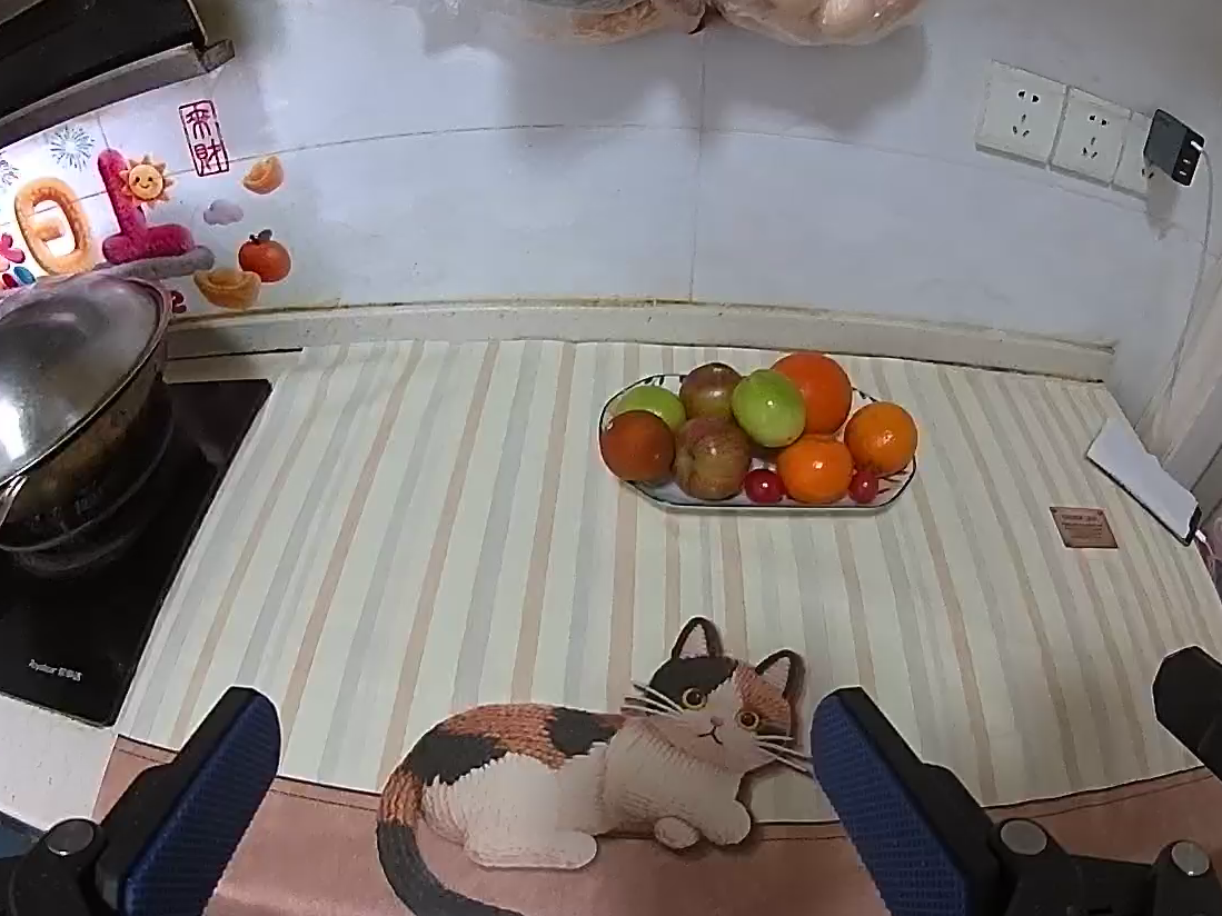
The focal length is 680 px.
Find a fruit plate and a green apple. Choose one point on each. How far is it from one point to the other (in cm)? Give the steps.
Fruit plate: pixel (892, 487), depth ≈ 51.1 cm
Green apple: pixel (768, 407), depth ≈ 49.1 cm
Difference across the image ≈ 13.3 cm
Depth difference = 51.1 − 49.1 = 2.0 cm
Total distance = √(difference across the image² + depth difference²) = √(13.3² + 2.0²) = 13.4 cm
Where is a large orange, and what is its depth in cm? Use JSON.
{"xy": [824, 387], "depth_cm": 52.1}
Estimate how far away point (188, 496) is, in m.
0.58
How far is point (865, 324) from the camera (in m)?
0.64
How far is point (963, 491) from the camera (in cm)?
53.0
